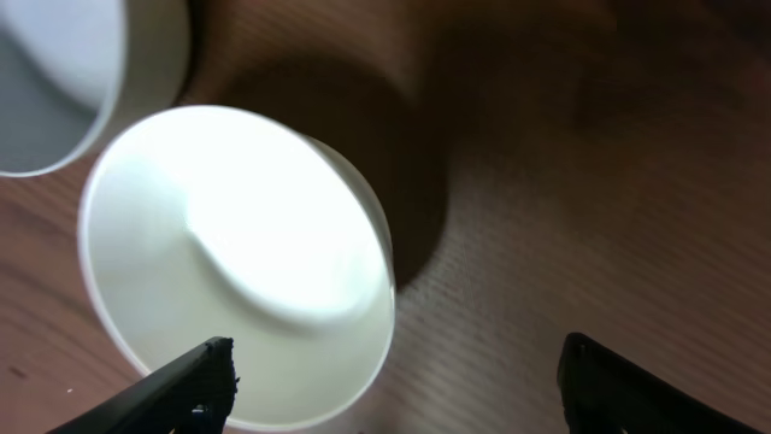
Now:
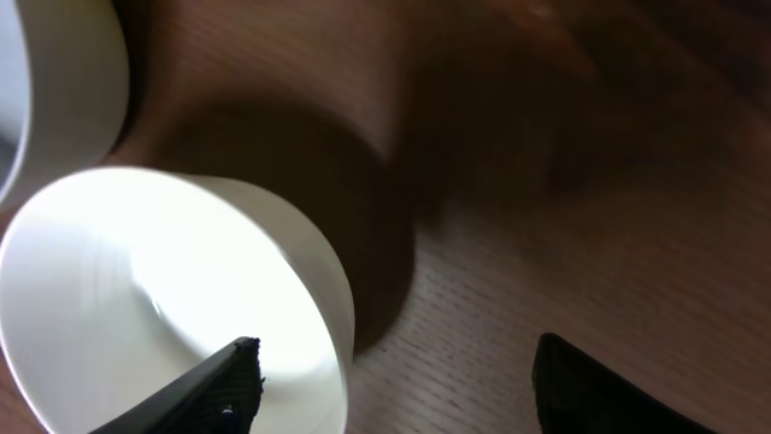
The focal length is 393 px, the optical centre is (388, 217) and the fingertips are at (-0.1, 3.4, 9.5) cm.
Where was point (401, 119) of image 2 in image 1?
[436, 72]
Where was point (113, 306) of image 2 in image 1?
[170, 253]
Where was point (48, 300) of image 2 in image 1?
[121, 240]
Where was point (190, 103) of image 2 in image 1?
[245, 60]
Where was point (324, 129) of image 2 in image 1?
[366, 82]
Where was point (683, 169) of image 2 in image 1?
[694, 114]
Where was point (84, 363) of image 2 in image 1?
[149, 299]
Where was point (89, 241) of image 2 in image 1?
[153, 185]
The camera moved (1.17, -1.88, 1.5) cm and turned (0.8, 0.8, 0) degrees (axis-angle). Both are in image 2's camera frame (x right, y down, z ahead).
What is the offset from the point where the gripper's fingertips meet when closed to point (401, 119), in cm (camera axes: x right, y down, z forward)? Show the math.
In image 1: (436, 72)
Lens distortion: small
Corrected for the turn = (436, 72) rotated by (-0.8, -0.8, 0) degrees = (430, 78)
Parallax in y = 78 - 119 = -41 px
Pixels from centre = 78 - 217 = -139 px
Depth = (focal length × move down - pixels from centre × move ahead) / parallax = (393 × (-1.88) - (-139) × 1.5) / (-41) = (-738.84 - (-208.5)) / (-41) = -530.34 / (-41) = 12.9 cm
Right of the camera = (x - centre x) × depth / focal length = (401 - 388) × 12.9 / 393 = 0.4 cm
Down from the camera = (y - centre y) × depth / focal length = (119 - 217) × 12.9 / 393 = -3.2 cm
Offset = (right, down, depth) - fingertips = (0.4, -3.2, 12.9) - (-0.1, 3.4, 9.5) = (0.5, -6.6, 3.4) cm
Is that point where the fingertips would close? no
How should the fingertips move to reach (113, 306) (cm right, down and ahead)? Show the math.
In image 1: (170, 253)
Lens distortion: small
Corrected for the turn = (170, 253) rotated by (-0.8, -0.8, 0) degrees = (162, 259)
Parallax in x = 162 - 113 = 49 px
Pixels from centre = 162 - 388 = -226 px
Depth = (focal length × move right - pixels from centre × move ahead) / parallax = (393 × 1.17 - (-226) × 1.5) / 49 = (459.81 - (-339)) / 49 = 798.81 / 49 = 16.3 cm
Right of the camera ≈ -11.6 cm
Down from the camera ≈ 3.7 cm
Offset = (right, down, depth) - fingertips = (-11.6, 3.7, 16.3) - (-0.1, 3.4, 9.5) = (-11.5, 0.3, 6.8) cm
Is that point where the fingertips would close? no
